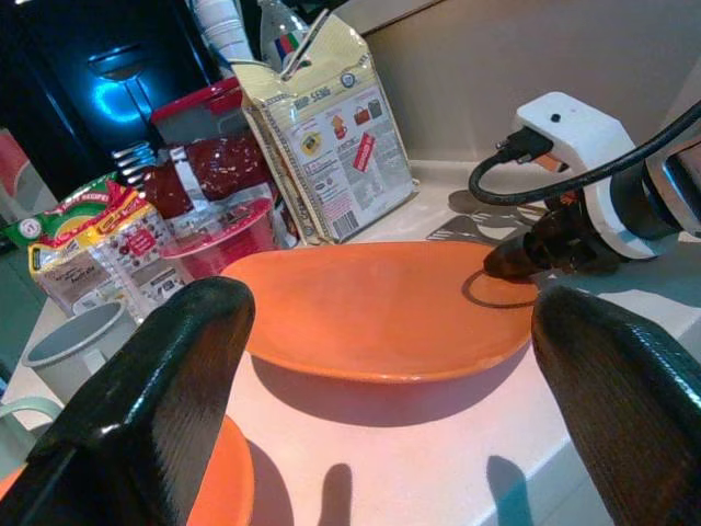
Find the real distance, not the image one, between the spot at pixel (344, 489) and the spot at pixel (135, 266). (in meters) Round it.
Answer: Approx. 0.39 meters
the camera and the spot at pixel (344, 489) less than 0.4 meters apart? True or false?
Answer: True
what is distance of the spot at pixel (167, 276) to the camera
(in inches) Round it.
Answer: Approx. 21 inches
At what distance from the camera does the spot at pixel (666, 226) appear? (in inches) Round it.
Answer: Approx. 9 inches
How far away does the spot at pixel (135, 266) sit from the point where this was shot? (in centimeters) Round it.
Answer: Approx. 50 centimeters
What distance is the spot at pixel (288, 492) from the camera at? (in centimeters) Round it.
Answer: Approx. 23 centimeters
